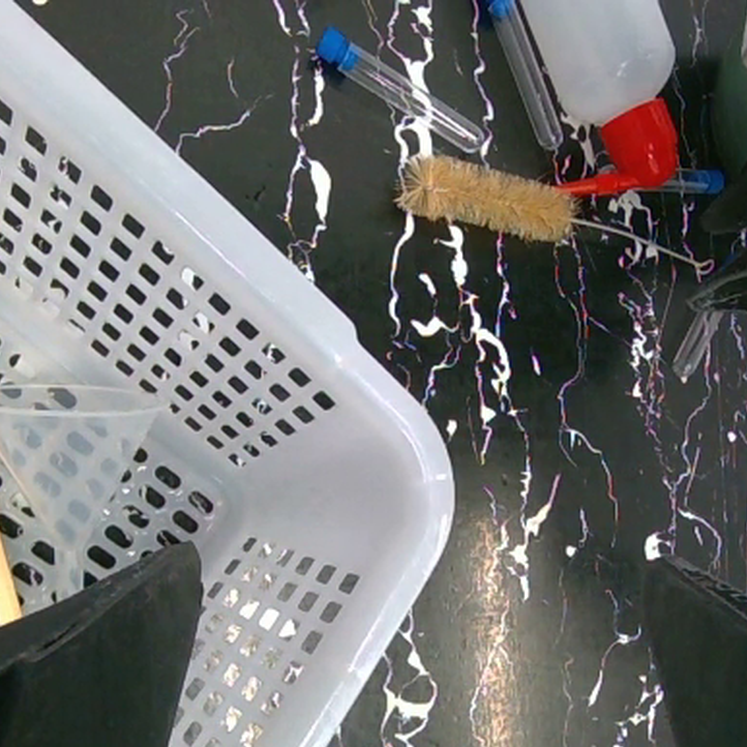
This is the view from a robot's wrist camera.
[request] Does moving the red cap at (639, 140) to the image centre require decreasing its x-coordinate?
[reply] yes
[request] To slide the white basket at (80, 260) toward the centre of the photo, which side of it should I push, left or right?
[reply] left
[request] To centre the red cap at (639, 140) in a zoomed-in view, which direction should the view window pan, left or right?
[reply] right
